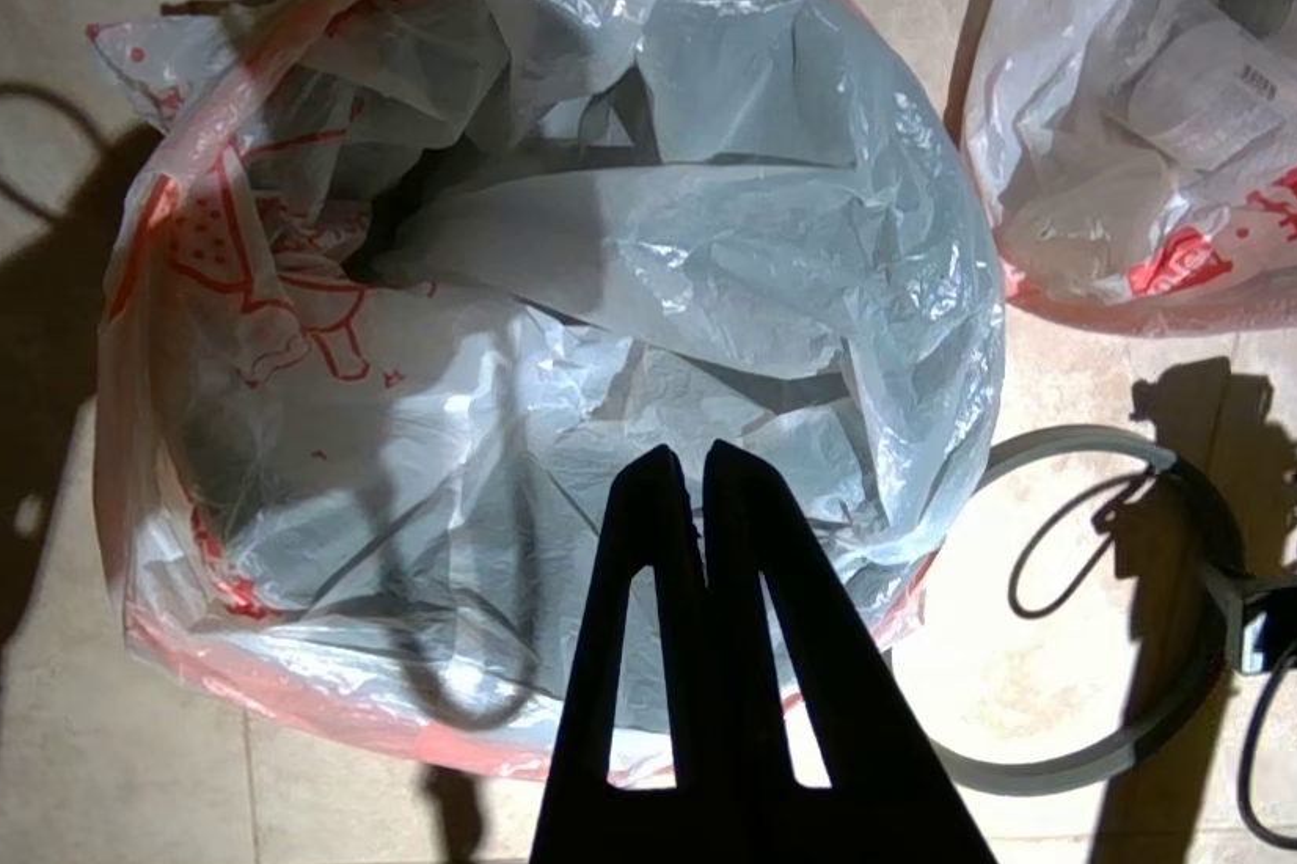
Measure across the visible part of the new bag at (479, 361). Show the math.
Physical size ≈ 26.5 cm
Opposite edges: (102, 367), (1004, 353)
Size in the image = √((1004 − 102)² + (367 − 353)²) = 902 px
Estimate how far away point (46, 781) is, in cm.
63.9
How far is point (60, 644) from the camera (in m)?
0.614
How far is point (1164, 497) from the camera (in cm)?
65.0
